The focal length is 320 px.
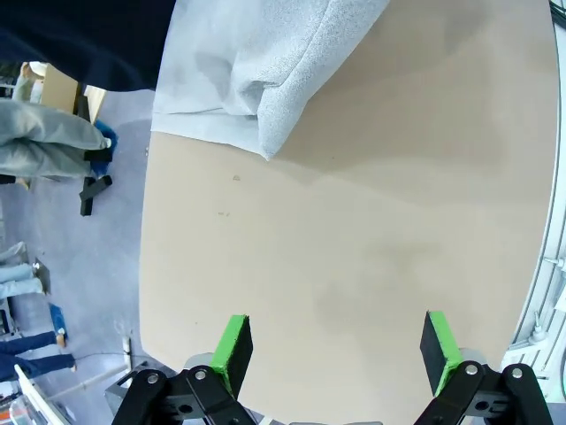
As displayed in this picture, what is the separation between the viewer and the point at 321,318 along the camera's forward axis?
1.307ft

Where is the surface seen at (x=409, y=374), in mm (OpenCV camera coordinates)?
(163, 202, 354)

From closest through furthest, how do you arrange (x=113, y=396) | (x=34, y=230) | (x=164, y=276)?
(x=164, y=276)
(x=113, y=396)
(x=34, y=230)

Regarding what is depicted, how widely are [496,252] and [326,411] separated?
32.0 centimetres

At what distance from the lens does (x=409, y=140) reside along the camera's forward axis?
0.33 metres

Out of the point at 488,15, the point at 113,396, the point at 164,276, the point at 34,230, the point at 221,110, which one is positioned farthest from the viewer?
the point at 34,230

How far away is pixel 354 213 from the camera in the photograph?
370 millimetres

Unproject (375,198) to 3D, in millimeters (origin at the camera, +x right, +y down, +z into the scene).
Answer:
(108, -20, 357)

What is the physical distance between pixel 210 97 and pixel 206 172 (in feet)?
0.36

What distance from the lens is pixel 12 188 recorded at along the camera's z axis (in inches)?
107.00

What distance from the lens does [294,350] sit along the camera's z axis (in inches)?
16.51

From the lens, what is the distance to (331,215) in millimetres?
382

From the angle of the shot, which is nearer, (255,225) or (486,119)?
(486,119)

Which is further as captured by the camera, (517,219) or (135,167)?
(135,167)

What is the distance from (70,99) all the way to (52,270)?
1495 millimetres

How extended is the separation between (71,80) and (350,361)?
268.4cm

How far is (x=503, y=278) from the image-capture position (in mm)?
298

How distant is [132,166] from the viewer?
1.73 metres

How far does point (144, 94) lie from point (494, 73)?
1.81m

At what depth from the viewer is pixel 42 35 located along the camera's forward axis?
0.32 m

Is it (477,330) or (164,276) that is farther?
(164,276)

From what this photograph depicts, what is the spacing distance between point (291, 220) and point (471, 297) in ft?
0.79

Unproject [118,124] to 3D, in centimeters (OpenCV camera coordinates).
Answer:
(-101.8, -57.4, 176.8)
